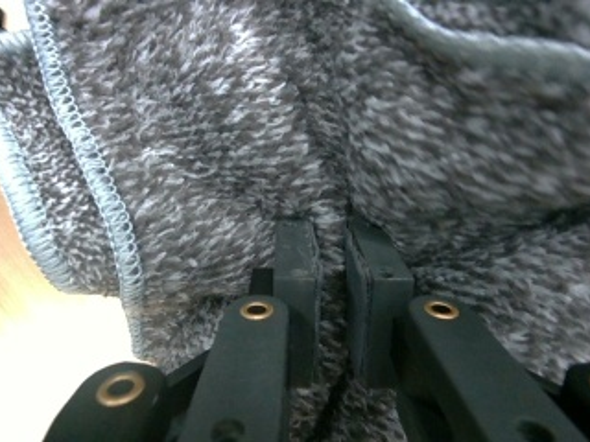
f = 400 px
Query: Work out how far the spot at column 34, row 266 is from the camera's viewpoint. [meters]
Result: About 0.204 meters
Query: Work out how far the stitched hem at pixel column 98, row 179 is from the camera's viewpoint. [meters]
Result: About 0.105 meters
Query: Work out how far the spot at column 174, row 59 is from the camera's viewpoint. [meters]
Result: About 0.104 meters
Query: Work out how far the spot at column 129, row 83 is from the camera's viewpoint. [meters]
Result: About 0.108 meters
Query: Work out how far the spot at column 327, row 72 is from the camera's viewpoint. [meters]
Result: About 0.098 meters
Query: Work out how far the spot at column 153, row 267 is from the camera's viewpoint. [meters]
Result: About 0.110 meters
